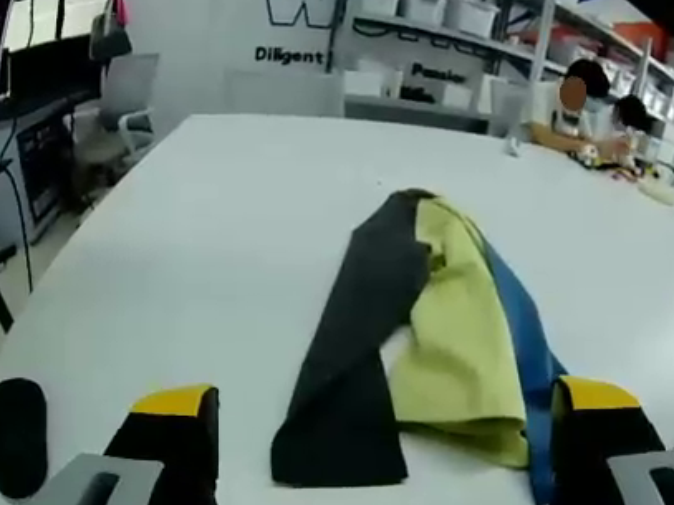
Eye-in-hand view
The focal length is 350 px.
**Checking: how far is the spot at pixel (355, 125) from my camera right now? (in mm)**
The camera is 1064 millimetres from the spot at pixel (355, 125).

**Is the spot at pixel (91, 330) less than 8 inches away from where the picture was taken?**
no

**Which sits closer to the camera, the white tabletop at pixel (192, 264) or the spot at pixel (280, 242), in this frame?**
The white tabletop at pixel (192, 264) is the nearer one.

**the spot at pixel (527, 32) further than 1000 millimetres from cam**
yes

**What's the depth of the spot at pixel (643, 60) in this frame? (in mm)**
Looks like 2078 millimetres.

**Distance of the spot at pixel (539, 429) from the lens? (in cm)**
Roughly 20.5 centimetres from the viewpoint.

